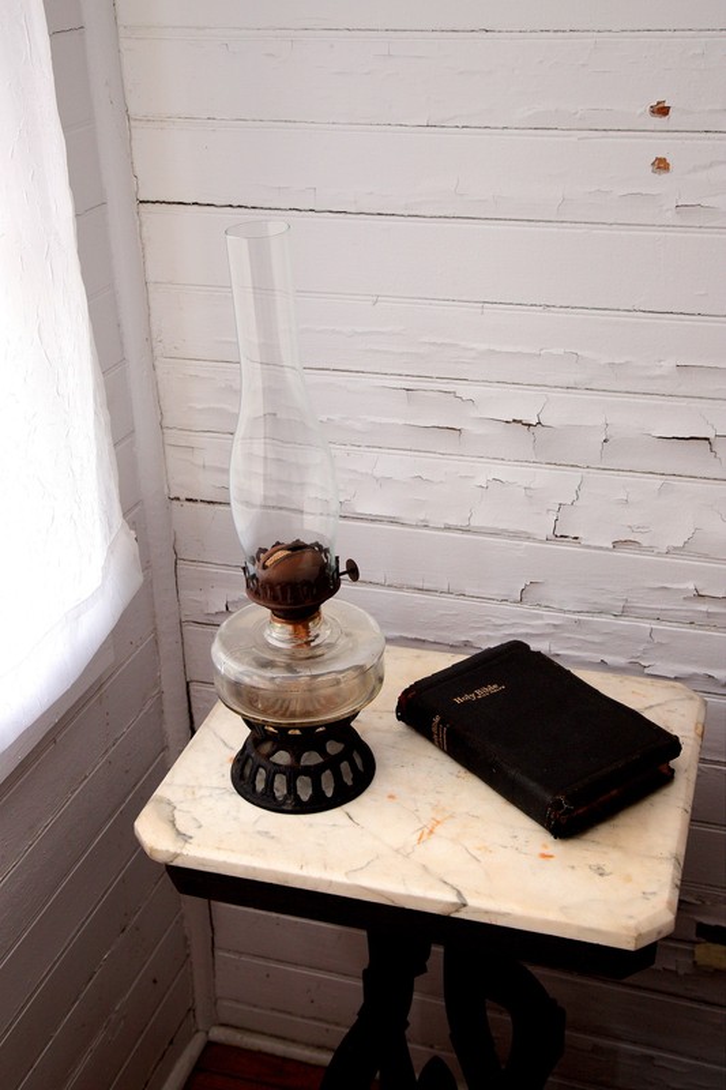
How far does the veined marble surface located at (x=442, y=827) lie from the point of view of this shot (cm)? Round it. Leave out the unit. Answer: 128
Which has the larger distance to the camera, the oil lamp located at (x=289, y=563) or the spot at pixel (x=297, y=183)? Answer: spot at pixel (x=297, y=183)
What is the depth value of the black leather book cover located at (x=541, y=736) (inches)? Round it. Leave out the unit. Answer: 52
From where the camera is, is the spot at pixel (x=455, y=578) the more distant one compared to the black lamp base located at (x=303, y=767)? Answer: yes
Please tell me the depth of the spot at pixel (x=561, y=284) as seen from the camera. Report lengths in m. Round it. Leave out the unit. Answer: 1.41
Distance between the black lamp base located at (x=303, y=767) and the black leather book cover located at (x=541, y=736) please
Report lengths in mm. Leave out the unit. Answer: 182
